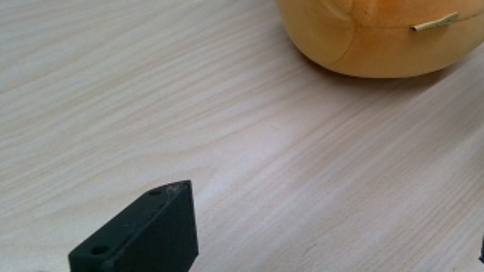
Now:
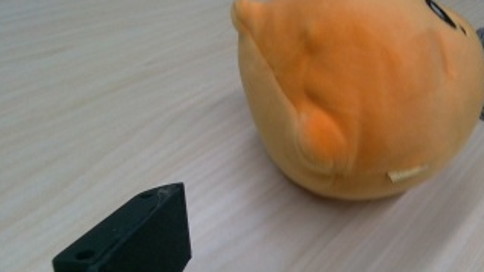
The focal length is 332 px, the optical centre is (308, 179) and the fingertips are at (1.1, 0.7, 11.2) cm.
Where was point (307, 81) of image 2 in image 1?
out of view
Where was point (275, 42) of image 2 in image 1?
out of view
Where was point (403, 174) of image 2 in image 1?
[430, 23]
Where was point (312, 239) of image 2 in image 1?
[327, 117]
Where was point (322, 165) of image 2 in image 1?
[341, 7]
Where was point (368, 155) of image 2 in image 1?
out of view
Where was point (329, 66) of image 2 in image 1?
out of view
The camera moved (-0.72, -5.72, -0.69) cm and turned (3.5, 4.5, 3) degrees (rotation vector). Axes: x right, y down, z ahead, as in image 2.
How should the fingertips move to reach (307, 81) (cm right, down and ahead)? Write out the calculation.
Match in image 1: out of view, so can't triangulate
Depth ~ 14.4 cm
Right of the camera = (x - centre x) * depth / focal length = (307 - 308) * 14.4 / 332 = 0.0 cm
Down from the camera = (y - centre y) * depth / focal length = (81 - 179) * 14.4 / 332 = -4.3 cm
From the fingertips = (right, down, depth) - fingertips = (0.0, -4.3, 14.4) - (1.1, 0.7, 11.2) = (-1.1, -5.0, 3.2) cm
Between the fingers? no
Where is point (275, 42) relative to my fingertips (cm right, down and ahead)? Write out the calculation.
Match in image 1: out of view, so can't triangulate
Depth ~ 15.3 cm
Right of the camera = (x - centre x) * depth / focal length = (275 - 308) * 15.3 / 332 = -1.5 cm
Down from the camera = (y - centre y) * depth / focal length = (42 - 179) * 15.3 / 332 = -6.3 cm
From the fingertips = (right, down, depth) - fingertips = (-1.5, -6.3, 15.3) - (1.1, 0.7, 11.2) = (-2.6, -7.0, 4.1) cm
Between the fingers? no
